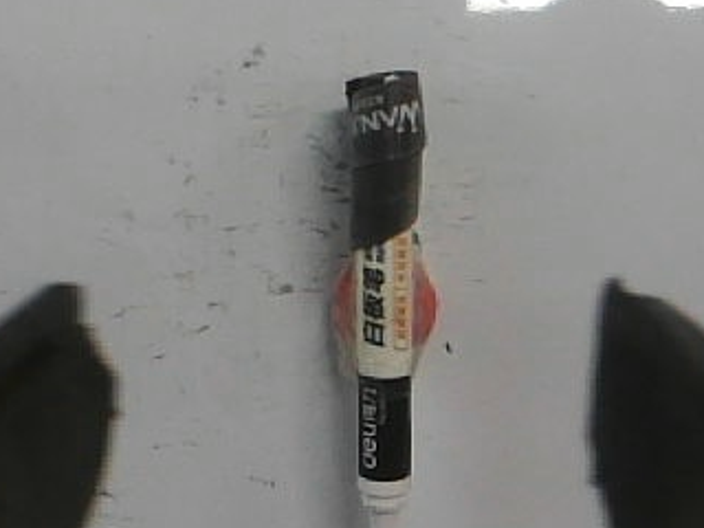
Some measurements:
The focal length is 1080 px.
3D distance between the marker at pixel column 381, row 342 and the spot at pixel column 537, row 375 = 56 millimetres.
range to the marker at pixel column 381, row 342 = 292 millimetres.
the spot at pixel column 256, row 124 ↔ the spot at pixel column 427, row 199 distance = 54 millimetres.
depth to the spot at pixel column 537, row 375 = 322 millimetres.
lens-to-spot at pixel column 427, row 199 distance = 311 millimetres.
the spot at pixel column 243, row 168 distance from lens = 310 millimetres.
